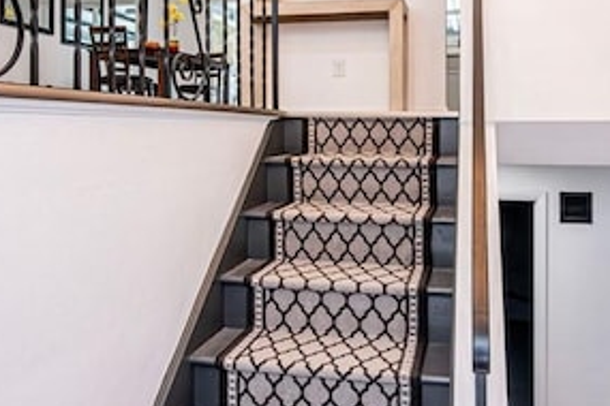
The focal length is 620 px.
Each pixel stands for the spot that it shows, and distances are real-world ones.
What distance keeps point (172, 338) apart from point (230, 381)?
21 cm

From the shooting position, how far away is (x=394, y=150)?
106 inches

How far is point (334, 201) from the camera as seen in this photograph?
2516 mm

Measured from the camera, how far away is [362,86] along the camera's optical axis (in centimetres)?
453

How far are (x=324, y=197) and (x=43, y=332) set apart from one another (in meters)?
1.37

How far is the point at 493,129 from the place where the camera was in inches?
89.1

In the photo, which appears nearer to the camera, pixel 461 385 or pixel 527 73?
pixel 461 385

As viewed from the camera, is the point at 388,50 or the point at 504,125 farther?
the point at 388,50

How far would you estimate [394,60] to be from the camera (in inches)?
170

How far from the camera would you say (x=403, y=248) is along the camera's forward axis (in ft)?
7.24

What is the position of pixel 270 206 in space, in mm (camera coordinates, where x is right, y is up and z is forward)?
(-125, -4, 2453)

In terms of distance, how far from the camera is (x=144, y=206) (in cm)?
169

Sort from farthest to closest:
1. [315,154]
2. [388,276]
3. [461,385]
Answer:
[315,154], [388,276], [461,385]

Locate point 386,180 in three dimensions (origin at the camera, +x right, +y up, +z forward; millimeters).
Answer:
(330, 96, 2469)

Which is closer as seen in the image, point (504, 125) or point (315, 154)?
point (504, 125)

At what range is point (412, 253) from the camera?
7.20ft

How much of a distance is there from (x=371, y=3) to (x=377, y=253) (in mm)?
2648

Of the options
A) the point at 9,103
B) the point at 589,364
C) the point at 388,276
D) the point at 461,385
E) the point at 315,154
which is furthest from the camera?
the point at 589,364

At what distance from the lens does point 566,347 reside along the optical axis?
3.85 m

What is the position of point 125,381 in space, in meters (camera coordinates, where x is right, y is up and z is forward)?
(-0.44, -0.44, 1.65)

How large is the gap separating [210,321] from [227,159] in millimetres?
559

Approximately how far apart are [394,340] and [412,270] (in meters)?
0.27

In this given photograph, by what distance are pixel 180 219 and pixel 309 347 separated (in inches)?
21.9
